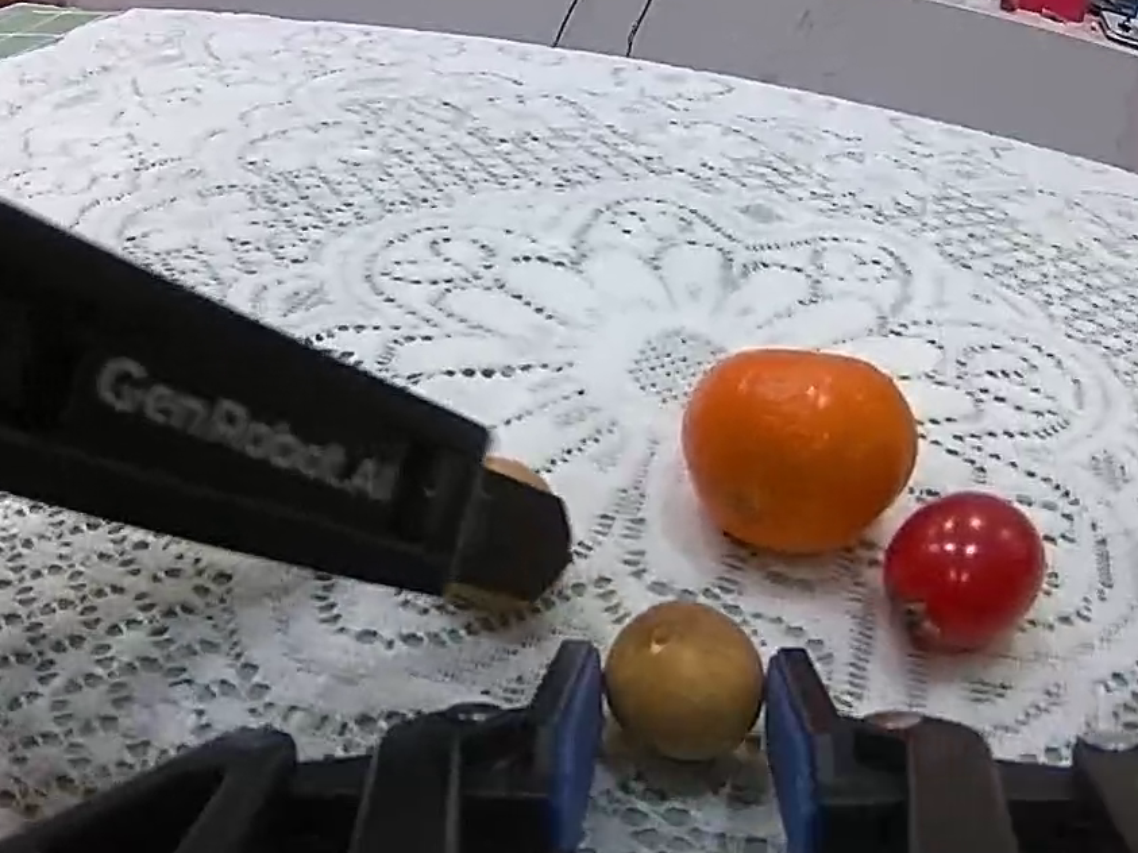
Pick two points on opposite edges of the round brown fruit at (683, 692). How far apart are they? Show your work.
Actual size ≈ 2.4 cm
Endpoints: (683, 601), (683, 761)
Apparent size = 761 - 601 = 160 px
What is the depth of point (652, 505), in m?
0.221
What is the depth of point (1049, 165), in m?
0.455
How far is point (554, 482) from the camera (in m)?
0.224
